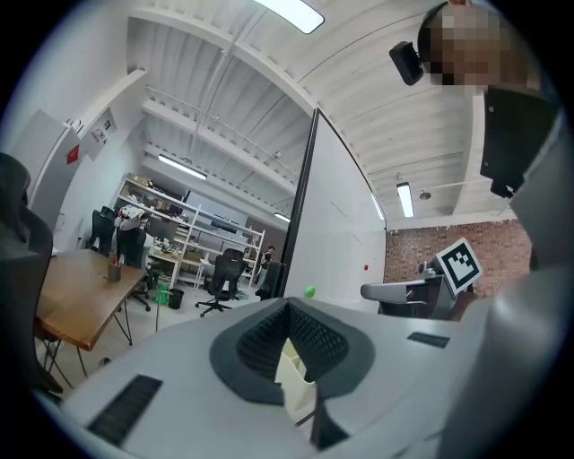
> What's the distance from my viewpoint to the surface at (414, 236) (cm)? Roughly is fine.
Depth: 341 cm.
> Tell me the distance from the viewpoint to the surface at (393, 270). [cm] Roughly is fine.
358 cm or so.
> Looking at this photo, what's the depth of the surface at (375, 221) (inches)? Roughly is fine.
I'd say 42 in.
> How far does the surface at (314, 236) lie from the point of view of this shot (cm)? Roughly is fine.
The surface at (314, 236) sits about 42 cm away.
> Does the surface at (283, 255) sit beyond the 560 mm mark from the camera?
No.
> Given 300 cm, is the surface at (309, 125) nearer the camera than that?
Yes.
